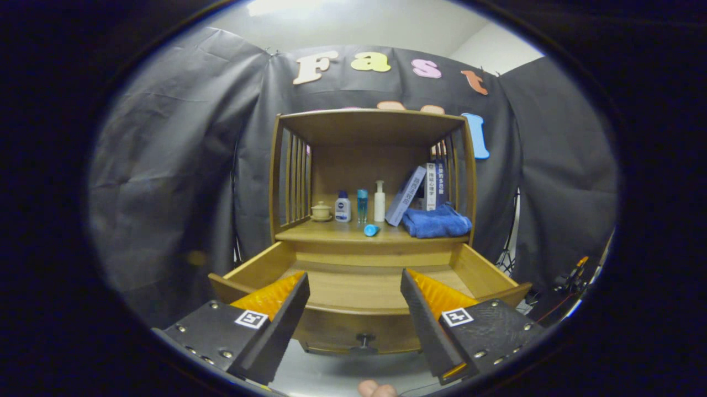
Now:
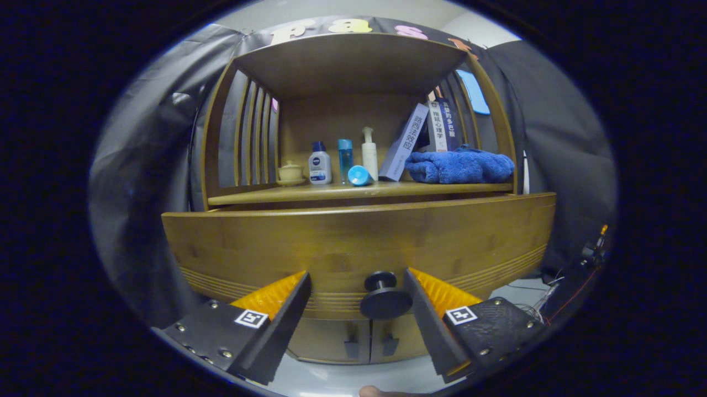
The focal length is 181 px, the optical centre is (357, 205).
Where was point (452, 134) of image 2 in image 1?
[441, 192]
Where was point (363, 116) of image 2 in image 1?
[378, 167]
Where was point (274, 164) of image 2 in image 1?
[308, 200]
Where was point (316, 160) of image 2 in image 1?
[340, 204]
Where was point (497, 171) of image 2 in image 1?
[455, 231]
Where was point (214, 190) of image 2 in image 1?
[277, 229]
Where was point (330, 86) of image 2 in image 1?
[353, 140]
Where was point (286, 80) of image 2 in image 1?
[318, 135]
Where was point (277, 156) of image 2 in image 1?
[309, 193]
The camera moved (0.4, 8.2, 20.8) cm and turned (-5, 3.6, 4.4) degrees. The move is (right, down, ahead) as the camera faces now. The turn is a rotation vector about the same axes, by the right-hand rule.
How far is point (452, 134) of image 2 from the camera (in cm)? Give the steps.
Match in image 1: (441, 192)
Lens distortion: too large to triangulate
Depth by eye ~ 38.9 cm
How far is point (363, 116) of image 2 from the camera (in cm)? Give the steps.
Match in image 1: (378, 167)
Lens distortion: too large to triangulate
Depth by eye ~ 54.5 cm
